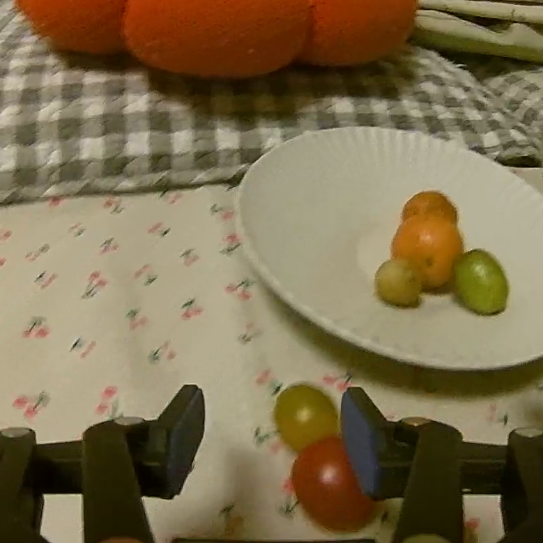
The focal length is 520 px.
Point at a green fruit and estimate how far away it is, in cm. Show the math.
Position in the image: (479, 274)
Edge pixels: (481, 249), (481, 314)
Apparent size = 314 - 249 = 65 px
True size: about 3.4 cm
Depth = focal length * true size / apparent size = 520 * 3.4 / 65 = 27.2 cm
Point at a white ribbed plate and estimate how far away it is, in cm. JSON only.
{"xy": [320, 202], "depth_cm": 32.1}
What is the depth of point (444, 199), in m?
0.309
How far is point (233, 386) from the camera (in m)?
0.240
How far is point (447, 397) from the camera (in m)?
0.244
